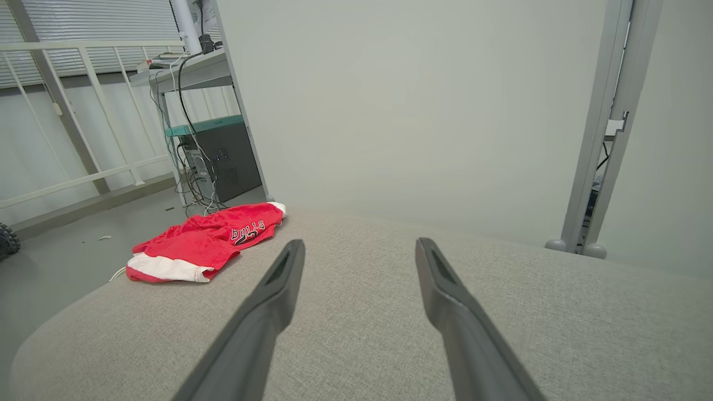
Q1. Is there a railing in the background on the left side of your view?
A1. Yes, there is a white railing in the background on the left.

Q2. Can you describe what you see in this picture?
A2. Between my two gripper fingers I see a light grey-beige surface with a red and white piece of clothing lying on its left side, pale partition panels behind it, and a desk with tangled cables and a railing at the upper left.

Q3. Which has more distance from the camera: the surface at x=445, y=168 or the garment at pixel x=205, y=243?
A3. Comparing the garment at pixel x=205, y=243 with the surface at x=445, y=168, the object at greater depth is the surface at x=445, y=168.

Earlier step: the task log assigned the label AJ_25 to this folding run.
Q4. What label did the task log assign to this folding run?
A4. The task log assigned the label AJ_25 to this folding run.

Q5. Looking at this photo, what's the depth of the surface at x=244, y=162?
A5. The camera depth at the surface at x=244, y=162 is 2.007 m.

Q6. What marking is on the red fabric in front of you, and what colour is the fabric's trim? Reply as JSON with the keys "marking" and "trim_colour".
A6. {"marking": "lettering", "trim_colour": "white"}

